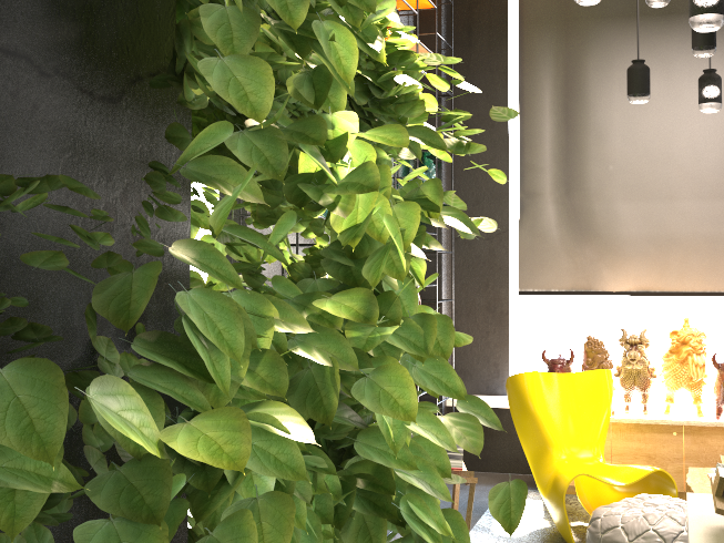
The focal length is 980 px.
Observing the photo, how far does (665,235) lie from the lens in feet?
22.4

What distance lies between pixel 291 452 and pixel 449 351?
1.83ft

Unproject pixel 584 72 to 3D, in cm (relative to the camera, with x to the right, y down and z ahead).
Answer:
(161, -144, 697)

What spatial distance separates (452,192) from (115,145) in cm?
52

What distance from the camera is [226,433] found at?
0.73m

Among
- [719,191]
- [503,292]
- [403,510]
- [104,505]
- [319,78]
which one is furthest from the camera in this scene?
[503,292]

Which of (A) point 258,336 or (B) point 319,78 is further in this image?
(B) point 319,78

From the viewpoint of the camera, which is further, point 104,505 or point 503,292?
point 503,292

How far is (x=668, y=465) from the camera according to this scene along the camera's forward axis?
20.5ft

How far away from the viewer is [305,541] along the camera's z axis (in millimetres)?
1075

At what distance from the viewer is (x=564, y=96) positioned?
7.04 meters

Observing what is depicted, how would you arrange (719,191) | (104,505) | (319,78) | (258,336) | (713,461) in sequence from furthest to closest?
(719,191) → (713,461) → (319,78) → (258,336) → (104,505)

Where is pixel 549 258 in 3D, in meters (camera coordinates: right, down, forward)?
(1.36, -0.09, 7.08)

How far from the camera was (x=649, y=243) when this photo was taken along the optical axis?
6850 millimetres

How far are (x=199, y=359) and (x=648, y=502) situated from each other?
4233mm

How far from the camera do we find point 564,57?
7033 millimetres

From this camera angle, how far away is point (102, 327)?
126 cm

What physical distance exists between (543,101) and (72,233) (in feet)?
20.5

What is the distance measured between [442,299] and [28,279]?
5.95m

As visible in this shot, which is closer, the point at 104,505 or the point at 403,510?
the point at 104,505

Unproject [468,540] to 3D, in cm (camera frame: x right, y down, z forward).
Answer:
(14, 35, 128)

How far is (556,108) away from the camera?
7.08 meters

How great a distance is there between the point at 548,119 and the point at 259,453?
257 inches
